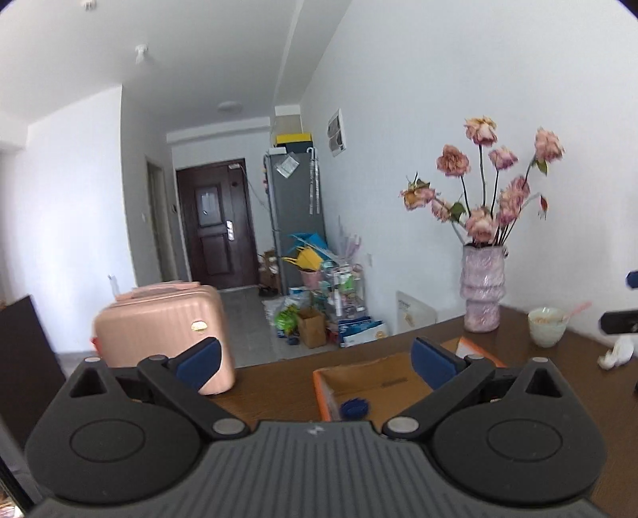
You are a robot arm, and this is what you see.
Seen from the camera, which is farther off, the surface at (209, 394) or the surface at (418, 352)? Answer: the surface at (209, 394)
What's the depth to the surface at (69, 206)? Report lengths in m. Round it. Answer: about 2.1 meters
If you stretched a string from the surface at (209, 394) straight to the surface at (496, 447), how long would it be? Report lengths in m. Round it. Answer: about 0.7 meters
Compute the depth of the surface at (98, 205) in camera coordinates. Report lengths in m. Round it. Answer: about 2.2 meters
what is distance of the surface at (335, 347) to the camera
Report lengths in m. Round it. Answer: about 2.3 meters
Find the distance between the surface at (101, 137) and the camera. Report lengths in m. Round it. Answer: about 2.1 meters
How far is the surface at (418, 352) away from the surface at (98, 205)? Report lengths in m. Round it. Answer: about 3.0 meters
